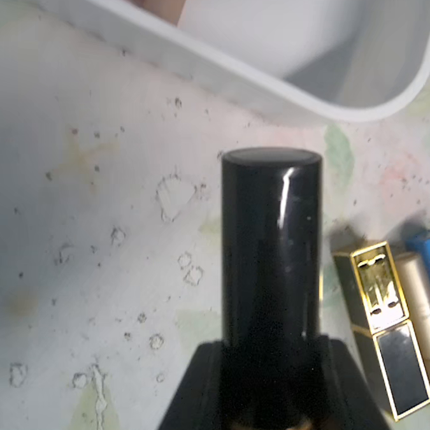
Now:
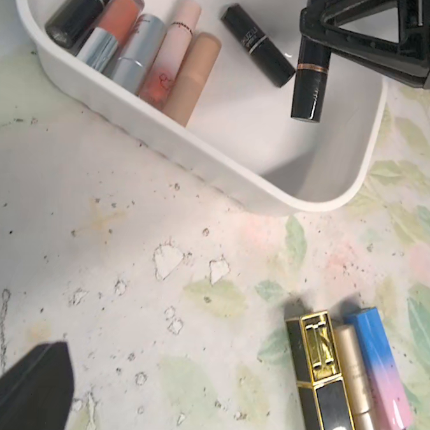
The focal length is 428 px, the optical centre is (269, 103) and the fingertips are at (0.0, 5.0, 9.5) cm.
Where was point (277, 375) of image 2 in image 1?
[326, 318]
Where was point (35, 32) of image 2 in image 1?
out of view
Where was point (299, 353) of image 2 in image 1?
[352, 293]
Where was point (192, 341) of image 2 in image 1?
[216, 291]
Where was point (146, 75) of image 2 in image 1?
out of view
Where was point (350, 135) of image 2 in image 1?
[404, 11]
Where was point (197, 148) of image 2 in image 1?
[192, 52]
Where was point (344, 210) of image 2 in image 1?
[400, 112]
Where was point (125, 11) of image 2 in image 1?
out of view
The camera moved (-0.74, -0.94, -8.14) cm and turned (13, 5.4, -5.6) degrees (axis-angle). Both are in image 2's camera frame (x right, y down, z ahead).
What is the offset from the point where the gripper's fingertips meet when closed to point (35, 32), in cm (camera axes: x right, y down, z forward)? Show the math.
Match in image 1: out of view, so can't triangulate
Estimated depth: about 24.0 cm
Right of the camera: about -13.1 cm
Down from the camera: about -3.8 cm
Offset = (right, down, depth) - fingertips = (-13.1, -3.8, 24.0) - (0.0, 5.0, 9.5) = (-13.1, -8.8, 14.5) cm
Would closing now pinch that exact spot? no
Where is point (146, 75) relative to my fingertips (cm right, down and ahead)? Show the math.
Match in image 1: out of view, so can't triangulate
Estimated depth: about 30.2 cm
Right of the camera = (x - centre x) * depth / focal length = (146 - 269) * 30.2 / 428 = -8.7 cm
Down from the camera = (y - centre y) * depth / focal length = (75 - 103) * 30.2 / 428 = -2.0 cm
Offset = (right, down, depth) - fingertips = (-8.7, -2.0, 30.2) - (0.0, 5.0, 9.5) = (-8.7, -7.0, 20.7) cm
Would closing now pinch that exact spot? no
